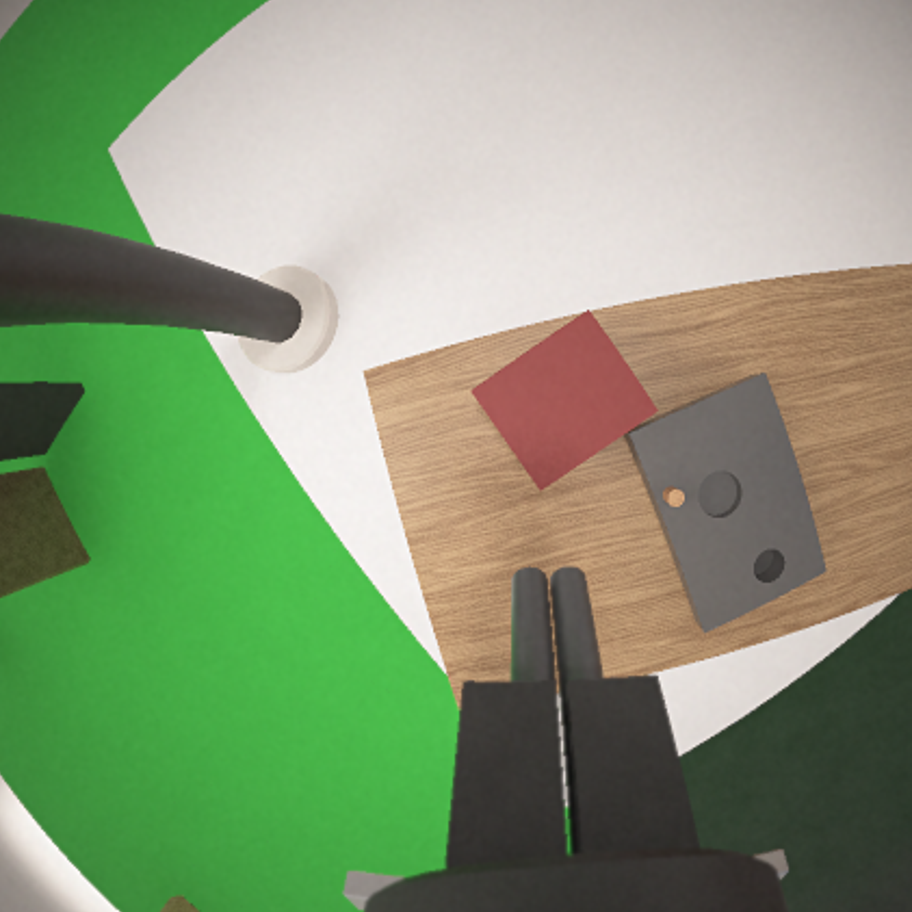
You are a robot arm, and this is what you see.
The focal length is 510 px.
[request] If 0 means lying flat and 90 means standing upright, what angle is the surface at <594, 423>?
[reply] roughly 0 deg
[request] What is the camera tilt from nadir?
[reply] roughly 11 deg
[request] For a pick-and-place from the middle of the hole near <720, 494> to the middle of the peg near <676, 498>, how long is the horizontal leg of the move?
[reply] roughly 4 centimetres
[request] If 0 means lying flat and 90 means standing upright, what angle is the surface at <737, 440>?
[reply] roughly 0 deg
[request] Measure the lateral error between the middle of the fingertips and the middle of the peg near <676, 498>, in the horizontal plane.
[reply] roughly 9 centimetres
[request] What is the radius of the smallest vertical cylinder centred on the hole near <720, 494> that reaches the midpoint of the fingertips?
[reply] roughly 13 centimetres
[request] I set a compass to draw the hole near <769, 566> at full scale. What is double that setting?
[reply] roughly 3 centimetres
